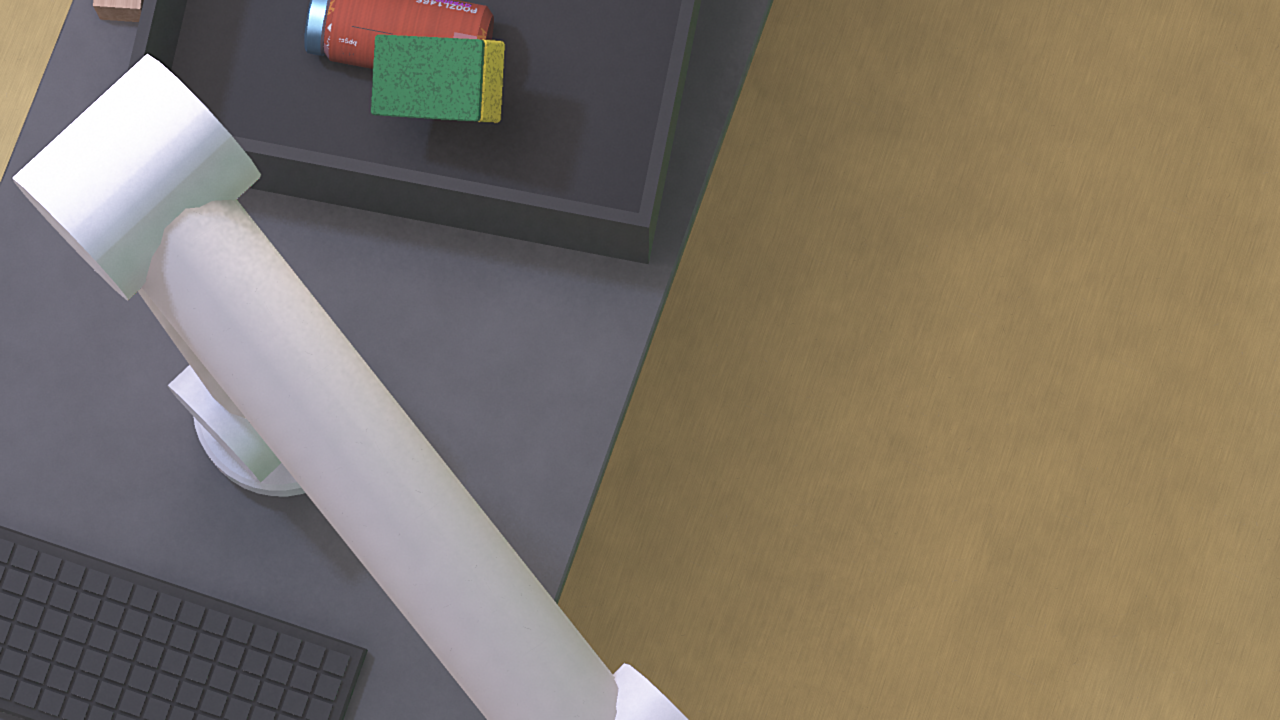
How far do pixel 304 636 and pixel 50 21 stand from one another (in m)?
1.007

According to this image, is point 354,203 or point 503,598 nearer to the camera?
point 503,598

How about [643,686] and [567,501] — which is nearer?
[643,686]

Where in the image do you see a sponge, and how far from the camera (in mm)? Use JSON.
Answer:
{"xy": [437, 78], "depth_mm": 2616}

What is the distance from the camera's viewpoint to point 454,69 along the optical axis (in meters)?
2.609

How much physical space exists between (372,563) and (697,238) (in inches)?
52.05

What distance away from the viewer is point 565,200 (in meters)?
2.588

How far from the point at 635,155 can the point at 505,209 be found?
0.145m

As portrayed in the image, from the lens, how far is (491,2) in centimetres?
274.0

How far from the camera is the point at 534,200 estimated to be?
101.91 inches

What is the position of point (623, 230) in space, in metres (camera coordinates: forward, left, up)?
(2.609, 0.012, 0.096)

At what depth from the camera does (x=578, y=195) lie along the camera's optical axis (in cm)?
271.0

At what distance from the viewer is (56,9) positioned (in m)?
3.426

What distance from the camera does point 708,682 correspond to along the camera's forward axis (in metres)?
3.297

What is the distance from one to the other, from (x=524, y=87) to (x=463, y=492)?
0.683 metres

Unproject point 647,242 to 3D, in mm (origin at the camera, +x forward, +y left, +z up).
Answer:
(2632, -6, 87)

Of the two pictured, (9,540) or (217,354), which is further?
(9,540)

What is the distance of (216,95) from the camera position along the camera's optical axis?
2725mm
